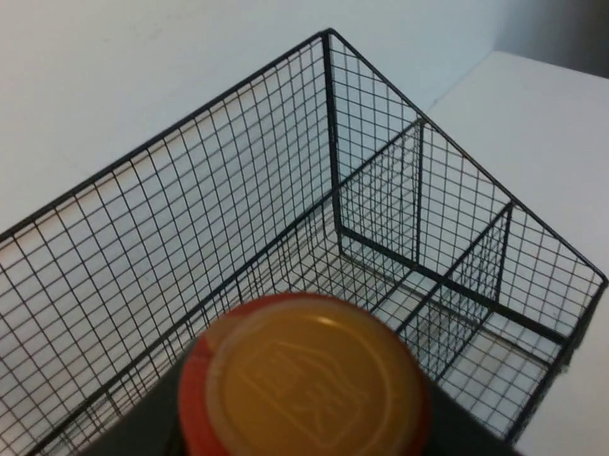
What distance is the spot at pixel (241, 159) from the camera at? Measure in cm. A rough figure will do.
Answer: 55 centimetres
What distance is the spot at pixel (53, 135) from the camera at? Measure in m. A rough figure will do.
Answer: 0.40 metres
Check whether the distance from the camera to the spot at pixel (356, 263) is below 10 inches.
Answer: No
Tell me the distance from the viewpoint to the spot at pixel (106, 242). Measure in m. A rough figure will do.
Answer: 0.46 metres
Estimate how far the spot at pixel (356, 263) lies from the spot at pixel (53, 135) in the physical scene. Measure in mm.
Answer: 330 millimetres
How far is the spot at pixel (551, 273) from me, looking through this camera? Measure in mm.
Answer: 577 millimetres
